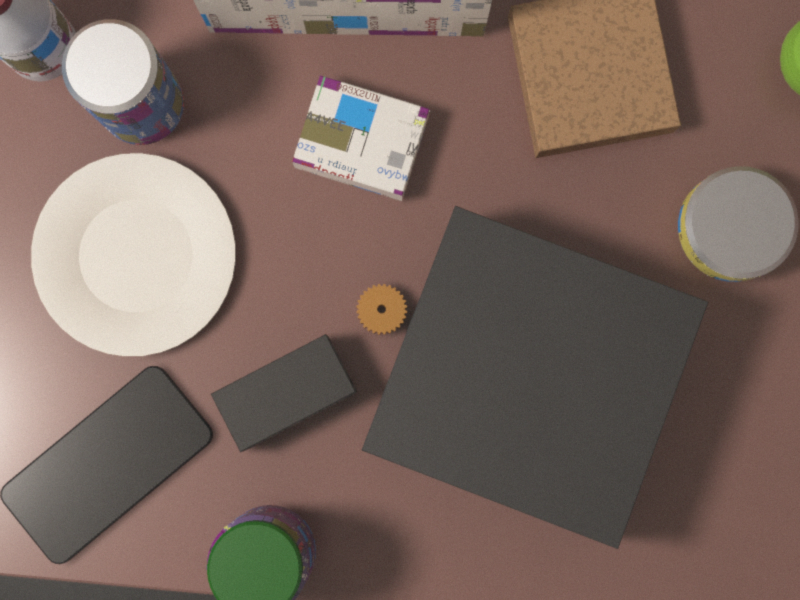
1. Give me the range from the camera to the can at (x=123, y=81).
approximately 90.9 cm
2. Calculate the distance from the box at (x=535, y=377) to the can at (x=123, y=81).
approximately 35.2 cm
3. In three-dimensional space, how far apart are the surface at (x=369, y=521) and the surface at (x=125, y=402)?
approximately 20.6 cm
